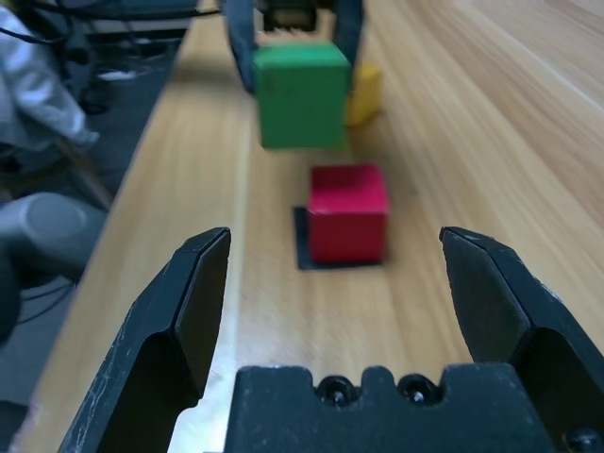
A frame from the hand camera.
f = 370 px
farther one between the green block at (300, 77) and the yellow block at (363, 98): The yellow block
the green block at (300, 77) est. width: 3.9 cm
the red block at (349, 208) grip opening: 3.9 cm
